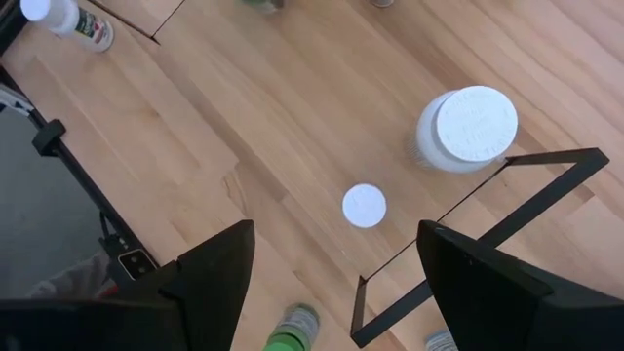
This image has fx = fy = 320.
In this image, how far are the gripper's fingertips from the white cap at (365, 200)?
The white cap at (365, 200) is 173 mm away.
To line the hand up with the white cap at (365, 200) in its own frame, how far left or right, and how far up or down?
It's 37 mm to the right and 60 mm down.
